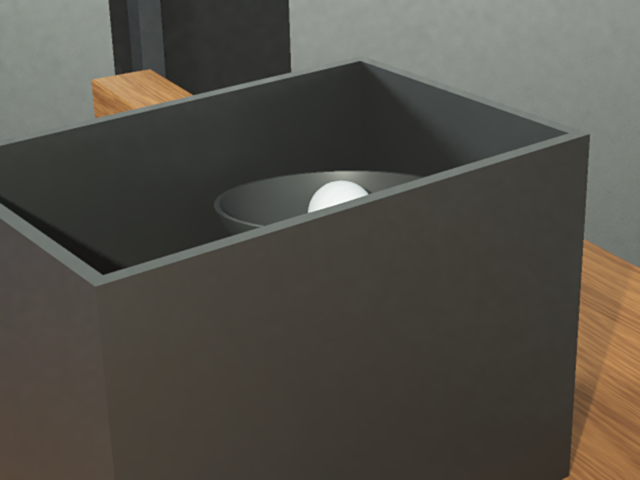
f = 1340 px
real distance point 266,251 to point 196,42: 242.9 centimeters.
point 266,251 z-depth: 61.8 centimeters.
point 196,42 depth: 299.3 centimeters.
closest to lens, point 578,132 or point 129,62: Point 578,132.
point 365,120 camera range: 87.9 centimeters.
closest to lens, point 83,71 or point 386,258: Point 386,258.
